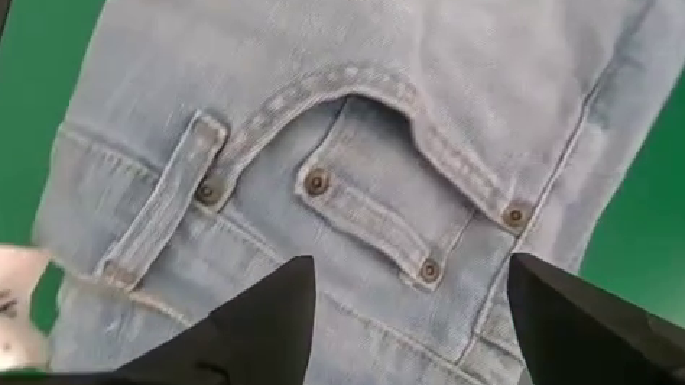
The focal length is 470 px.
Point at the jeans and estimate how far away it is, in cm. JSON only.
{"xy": [515, 74], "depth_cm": 19.5}
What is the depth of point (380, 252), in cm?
17.9
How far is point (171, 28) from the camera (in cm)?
15.8
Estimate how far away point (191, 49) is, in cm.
15.7
